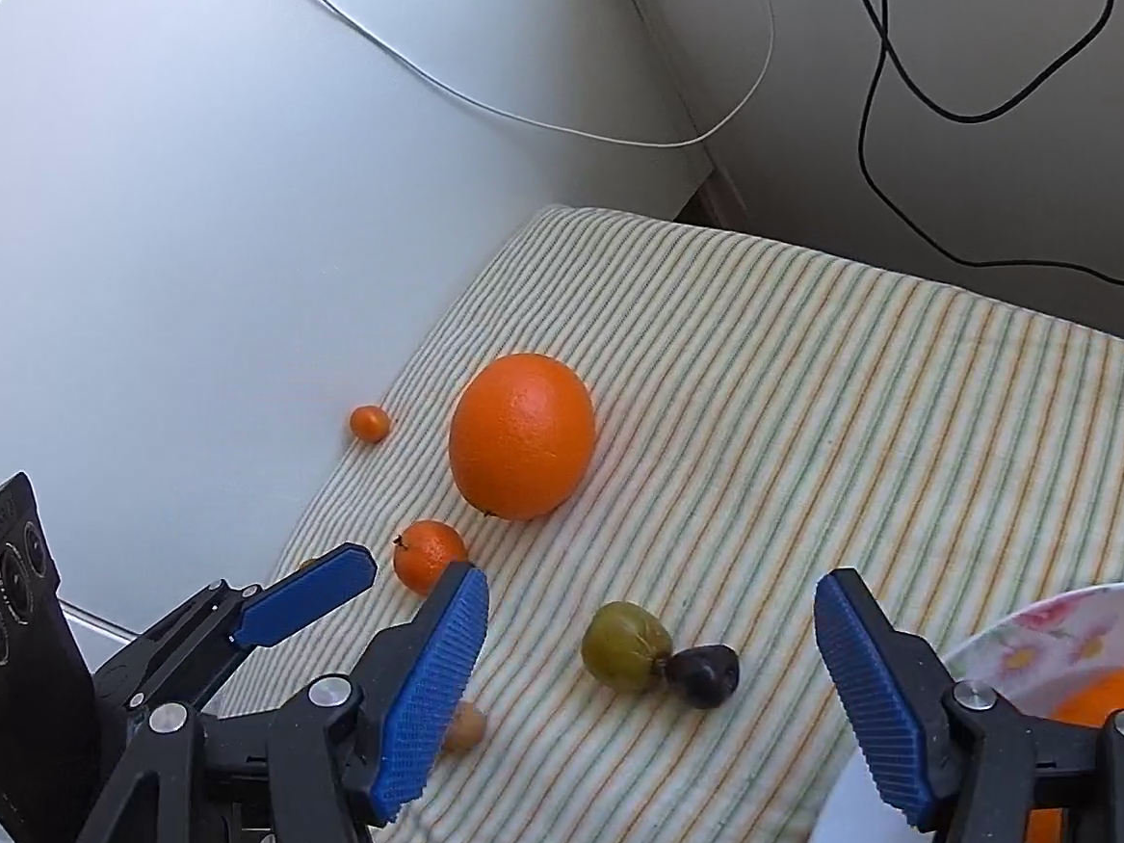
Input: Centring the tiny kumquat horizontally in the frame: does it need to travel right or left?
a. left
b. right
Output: b. right
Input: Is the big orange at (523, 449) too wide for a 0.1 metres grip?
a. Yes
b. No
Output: b. No
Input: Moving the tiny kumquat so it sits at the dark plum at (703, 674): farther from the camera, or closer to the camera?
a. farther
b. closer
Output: b. closer
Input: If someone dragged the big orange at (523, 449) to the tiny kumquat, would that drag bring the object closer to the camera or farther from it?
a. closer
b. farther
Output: b. farther
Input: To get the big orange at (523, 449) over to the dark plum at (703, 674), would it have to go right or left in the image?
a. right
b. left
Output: a. right
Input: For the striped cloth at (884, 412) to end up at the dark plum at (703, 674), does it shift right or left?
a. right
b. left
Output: b. left
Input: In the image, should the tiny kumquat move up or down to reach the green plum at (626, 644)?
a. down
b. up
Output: a. down
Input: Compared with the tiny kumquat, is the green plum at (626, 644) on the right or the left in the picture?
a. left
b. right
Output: b. right
